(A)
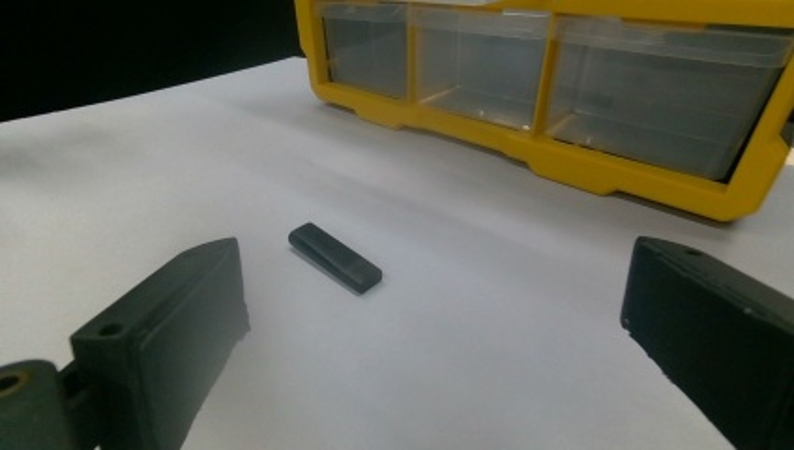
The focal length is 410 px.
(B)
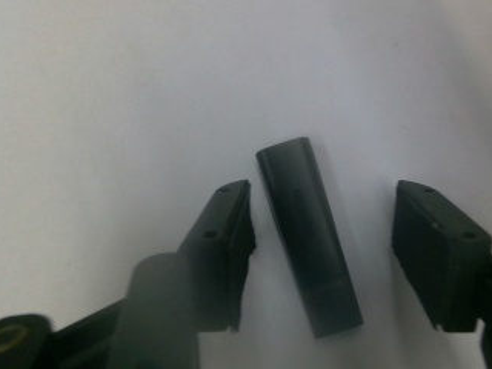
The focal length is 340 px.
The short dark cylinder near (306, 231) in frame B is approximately 18 mm in width.
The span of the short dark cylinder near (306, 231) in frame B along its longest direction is 62 mm.
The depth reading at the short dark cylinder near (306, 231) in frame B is 104 mm.
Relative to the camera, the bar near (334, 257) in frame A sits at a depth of 216 mm.
